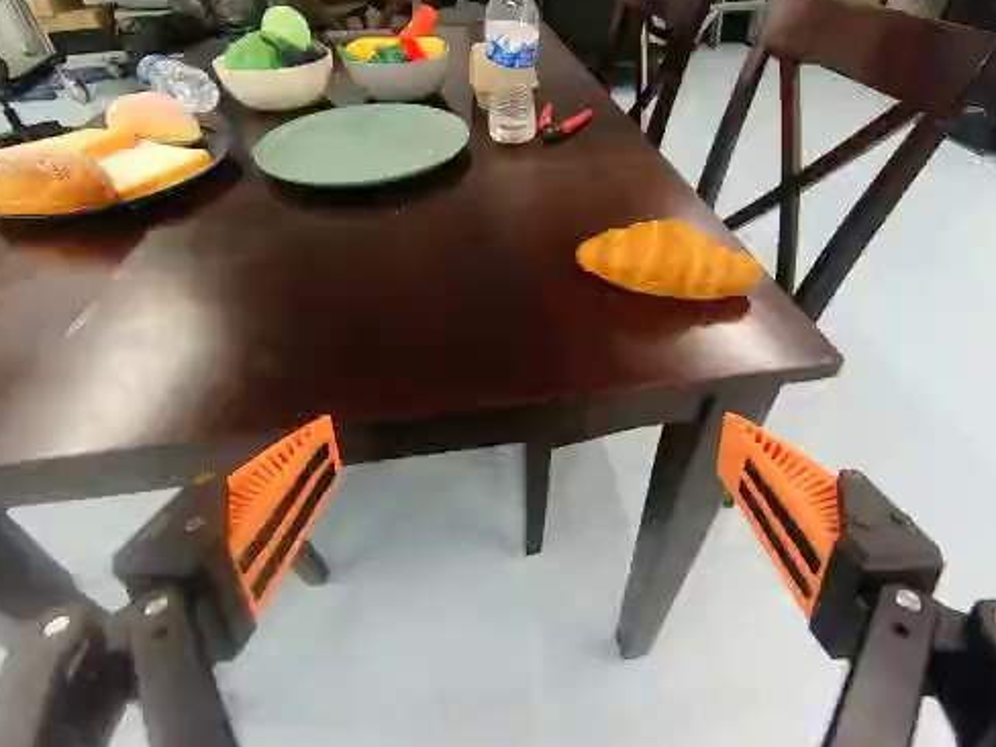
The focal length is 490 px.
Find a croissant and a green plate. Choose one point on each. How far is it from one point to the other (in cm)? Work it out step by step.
Croissant: at (670, 260), depth ≈ 36.6 cm
Green plate: at (362, 143), depth ≈ 61.6 cm
Gap across the image ≈ 36.6 cm
Depth gap = 61.6 − 36.6 = 25.0 cm
Straight-line distance = √(gap across the image² + depth gap²) = √(36.6² + 25.0²) = 44.3 cm
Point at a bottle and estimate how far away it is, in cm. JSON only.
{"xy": [513, 11], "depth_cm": 53.2}
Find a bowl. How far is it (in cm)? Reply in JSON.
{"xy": [280, 88], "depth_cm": 67.9}
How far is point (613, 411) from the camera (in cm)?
32.5
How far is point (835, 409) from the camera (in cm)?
116.4
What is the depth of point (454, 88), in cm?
80.0
